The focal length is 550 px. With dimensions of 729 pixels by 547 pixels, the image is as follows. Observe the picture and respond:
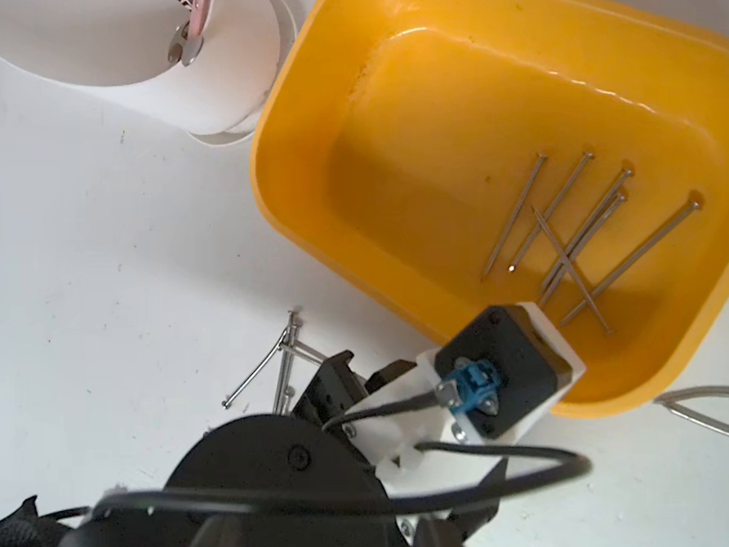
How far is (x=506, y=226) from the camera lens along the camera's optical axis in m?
0.321

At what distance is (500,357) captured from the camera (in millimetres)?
201

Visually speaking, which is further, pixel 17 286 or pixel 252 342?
pixel 17 286

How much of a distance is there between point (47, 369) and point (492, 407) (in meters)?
0.429

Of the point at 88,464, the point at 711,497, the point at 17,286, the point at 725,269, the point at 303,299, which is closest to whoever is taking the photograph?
the point at 725,269

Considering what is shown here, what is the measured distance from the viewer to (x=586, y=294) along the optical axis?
298 millimetres

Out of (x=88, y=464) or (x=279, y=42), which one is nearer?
(x=279, y=42)

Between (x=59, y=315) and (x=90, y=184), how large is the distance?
113 millimetres

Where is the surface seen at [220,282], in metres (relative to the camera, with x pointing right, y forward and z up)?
(-0.109, 0.404, -0.005)

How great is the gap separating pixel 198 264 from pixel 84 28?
17.1cm

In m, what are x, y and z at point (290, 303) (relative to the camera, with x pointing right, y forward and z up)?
(-0.053, 0.378, -0.018)

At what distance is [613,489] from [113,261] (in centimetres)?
38.8

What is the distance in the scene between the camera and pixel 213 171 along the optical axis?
41.6cm

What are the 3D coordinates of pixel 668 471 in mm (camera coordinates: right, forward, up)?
(145, 285, -88)

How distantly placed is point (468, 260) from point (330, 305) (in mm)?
95

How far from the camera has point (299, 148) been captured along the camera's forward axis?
349 millimetres

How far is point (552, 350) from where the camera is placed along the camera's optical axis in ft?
0.650

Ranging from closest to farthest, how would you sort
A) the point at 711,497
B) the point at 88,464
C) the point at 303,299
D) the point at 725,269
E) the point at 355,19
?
1. the point at 725,269
2. the point at 711,497
3. the point at 355,19
4. the point at 303,299
5. the point at 88,464

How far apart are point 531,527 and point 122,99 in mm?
320

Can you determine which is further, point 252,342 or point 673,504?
point 252,342

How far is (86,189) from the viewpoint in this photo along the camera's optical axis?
0.475m

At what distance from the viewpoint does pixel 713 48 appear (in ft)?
0.755

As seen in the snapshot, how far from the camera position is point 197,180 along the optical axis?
42.2 centimetres
